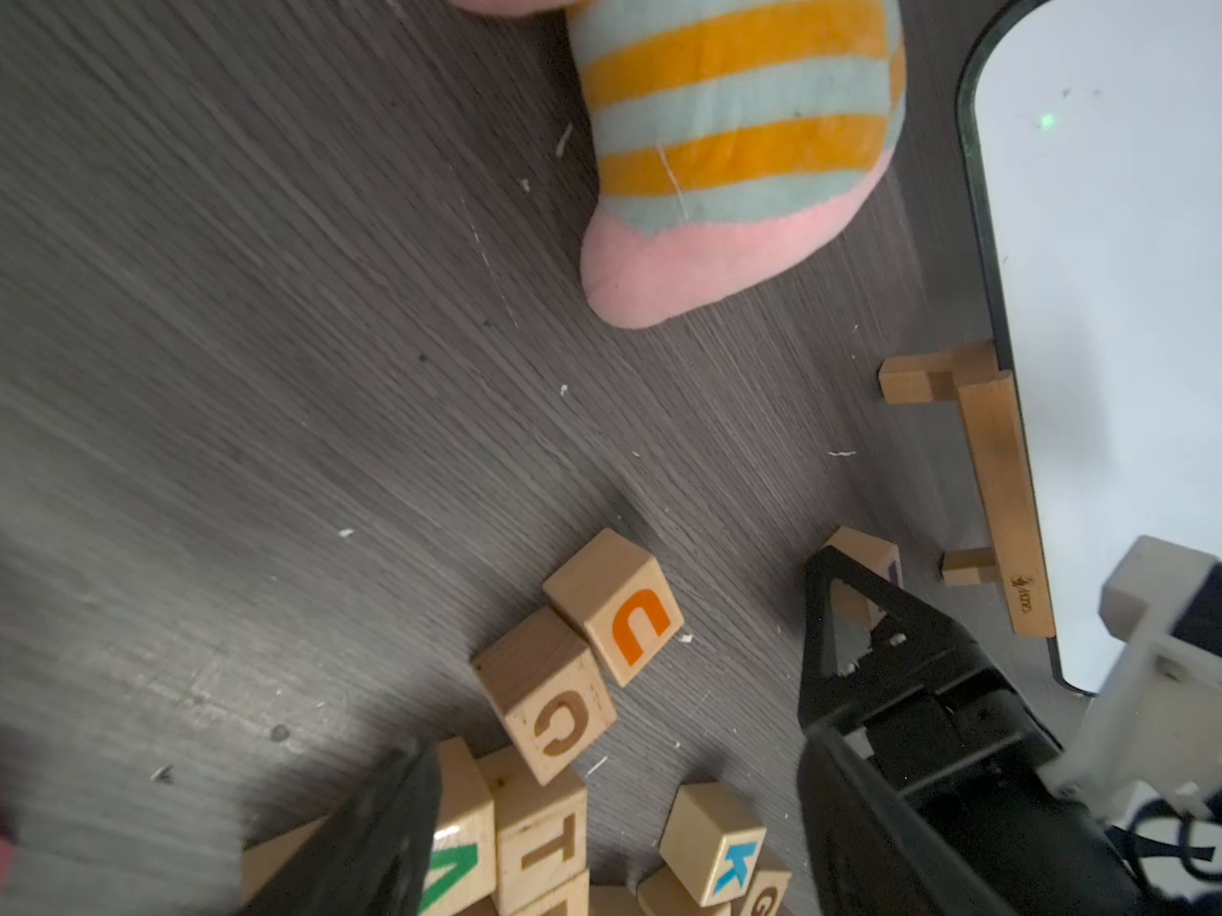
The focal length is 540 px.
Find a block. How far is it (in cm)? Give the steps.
Pixel: (608, 590)
Opposite edges: (579, 551), (660, 649)
Size in the image = √((660 − 579)² + (649 − 551)²) = 127 px
Actual size ≈ 3.9 cm
Distance from the camera = focal length × actual size ÷ size in the image = 540 × 3.9 ÷ 127 = 16.6 cm
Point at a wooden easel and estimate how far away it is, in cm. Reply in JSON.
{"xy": [959, 377], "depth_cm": 22.8}
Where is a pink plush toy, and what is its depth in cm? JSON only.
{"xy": [741, 97], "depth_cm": 10.5}
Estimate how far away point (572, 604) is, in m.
0.163
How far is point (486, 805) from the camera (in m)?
0.145
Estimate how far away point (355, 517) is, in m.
0.141
